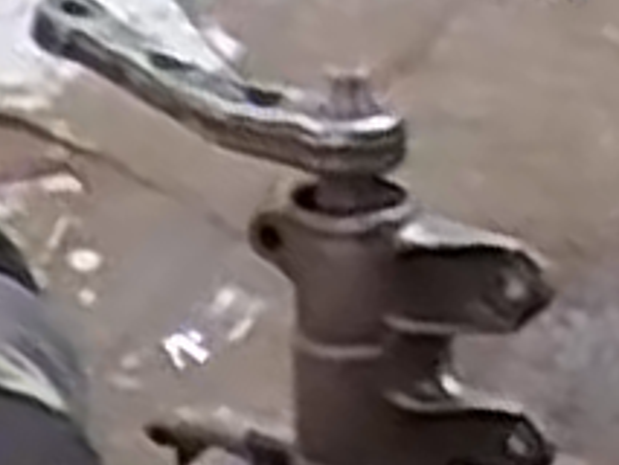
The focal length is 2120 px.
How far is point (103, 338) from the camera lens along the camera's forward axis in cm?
114.7

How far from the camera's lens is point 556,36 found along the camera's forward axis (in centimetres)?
125.8

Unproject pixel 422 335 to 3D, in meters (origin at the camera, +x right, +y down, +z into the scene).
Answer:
(0.046, 0.042, 0.865)

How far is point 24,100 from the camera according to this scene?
1222mm

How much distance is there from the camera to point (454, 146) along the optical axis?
1.19m

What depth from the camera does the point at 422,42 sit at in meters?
1.26

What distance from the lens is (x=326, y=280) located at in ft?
2.81

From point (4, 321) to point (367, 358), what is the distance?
22.8cm

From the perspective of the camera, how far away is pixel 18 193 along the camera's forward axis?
1.18m

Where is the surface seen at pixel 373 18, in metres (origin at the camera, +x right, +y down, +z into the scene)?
(0.038, -0.128, 1.270)

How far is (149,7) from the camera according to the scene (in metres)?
1.28

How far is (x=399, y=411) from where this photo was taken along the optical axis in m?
0.88

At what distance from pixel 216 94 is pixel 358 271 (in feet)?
0.31

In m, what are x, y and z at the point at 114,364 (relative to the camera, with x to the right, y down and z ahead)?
(-0.103, 0.070, 1.135)
